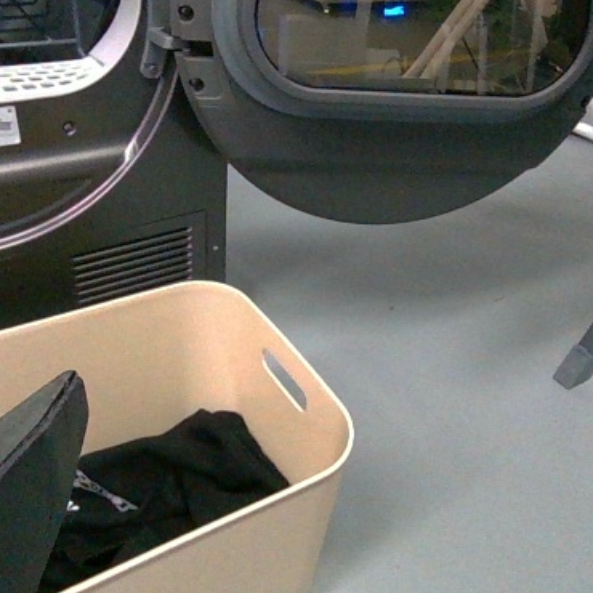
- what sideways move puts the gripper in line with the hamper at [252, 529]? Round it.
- 0.03 m to the left.
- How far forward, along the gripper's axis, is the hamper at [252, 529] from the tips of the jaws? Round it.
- 0.20 m.
